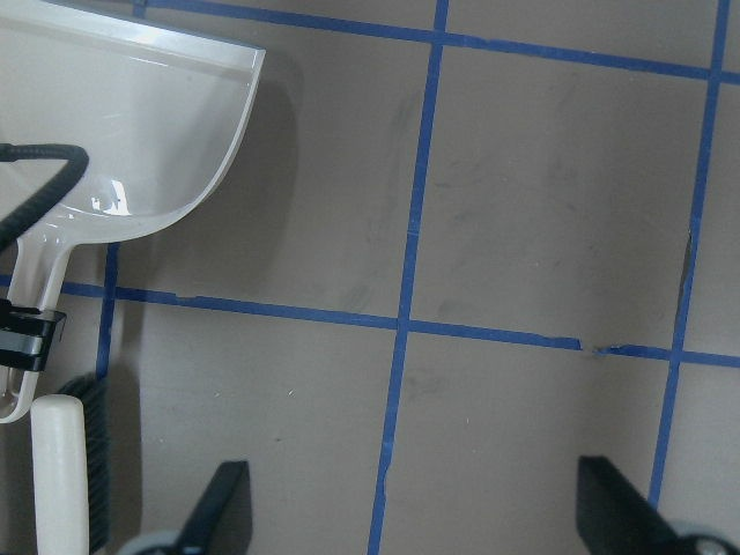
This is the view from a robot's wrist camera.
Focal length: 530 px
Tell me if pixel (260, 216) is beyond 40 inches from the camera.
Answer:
nope
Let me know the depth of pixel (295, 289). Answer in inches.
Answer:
The depth is 17.4 inches.
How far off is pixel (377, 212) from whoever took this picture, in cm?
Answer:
I'd estimate 44.1 centimeters.
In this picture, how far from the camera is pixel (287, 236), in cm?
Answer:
It's about 44.0 centimeters away.
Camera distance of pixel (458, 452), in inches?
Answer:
The camera is 18.0 inches from pixel (458, 452).
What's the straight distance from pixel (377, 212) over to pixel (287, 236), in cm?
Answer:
That's roughly 7.7 centimeters.
